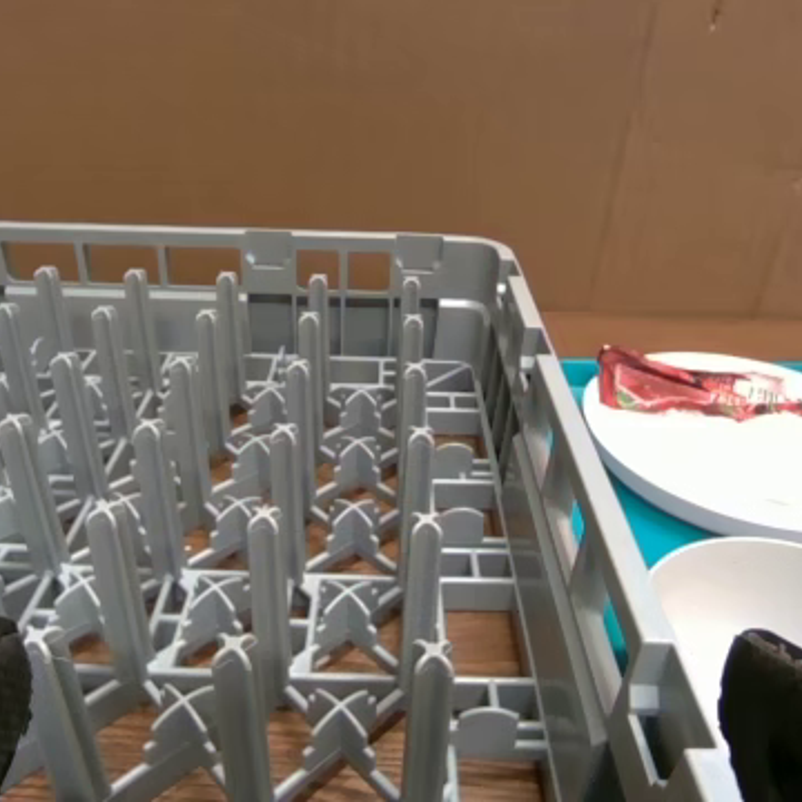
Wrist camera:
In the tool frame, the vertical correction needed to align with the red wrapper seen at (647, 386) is 0.116 metres down.
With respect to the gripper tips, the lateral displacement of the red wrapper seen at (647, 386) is 0.166 metres to the right.
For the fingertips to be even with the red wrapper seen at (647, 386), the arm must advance 0.337 metres.
